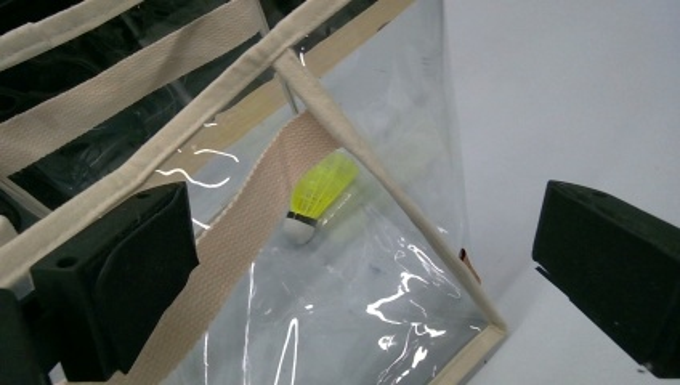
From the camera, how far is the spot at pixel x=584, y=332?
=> 210 mm
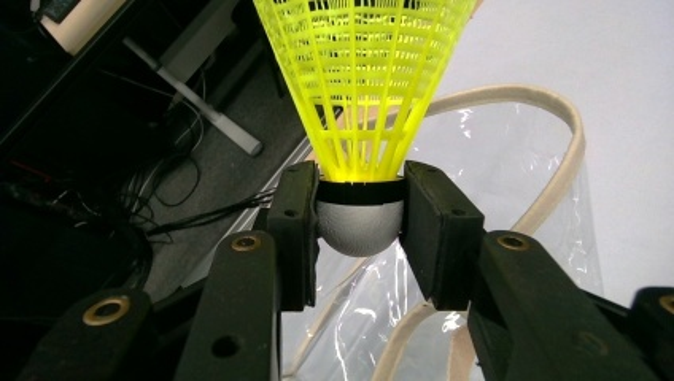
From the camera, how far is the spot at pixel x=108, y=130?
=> 1463 mm
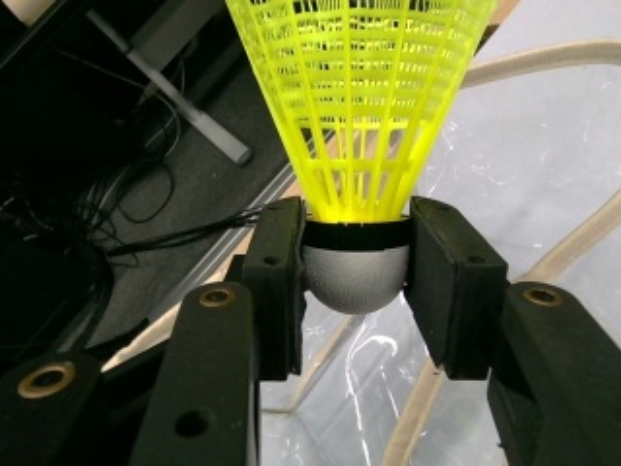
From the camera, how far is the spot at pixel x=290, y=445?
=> 350 mm
